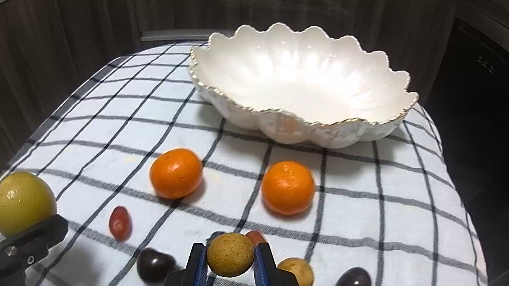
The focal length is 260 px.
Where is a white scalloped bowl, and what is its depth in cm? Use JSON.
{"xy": [308, 86], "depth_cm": 35.0}
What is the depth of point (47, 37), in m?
0.679
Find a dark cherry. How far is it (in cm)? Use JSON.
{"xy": [354, 284], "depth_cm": 14.5}
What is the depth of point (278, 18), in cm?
62.3
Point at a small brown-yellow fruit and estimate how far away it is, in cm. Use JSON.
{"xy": [230, 254], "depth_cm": 10.7}
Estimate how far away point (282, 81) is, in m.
0.359
